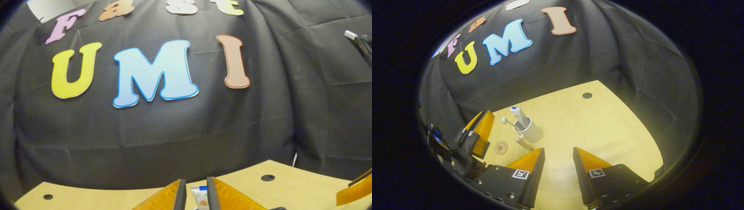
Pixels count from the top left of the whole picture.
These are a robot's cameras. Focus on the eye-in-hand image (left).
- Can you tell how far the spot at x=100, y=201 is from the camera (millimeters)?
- Approximately 374 millimeters.
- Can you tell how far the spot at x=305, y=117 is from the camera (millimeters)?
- Approximately 662 millimeters.
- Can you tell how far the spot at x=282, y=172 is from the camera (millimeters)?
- Approximately 499 millimeters.
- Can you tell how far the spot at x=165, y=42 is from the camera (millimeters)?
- Approximately 744 millimeters.
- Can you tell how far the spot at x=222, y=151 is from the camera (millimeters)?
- Approximately 682 millimeters.
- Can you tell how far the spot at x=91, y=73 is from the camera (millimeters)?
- Approximately 627 millimeters.
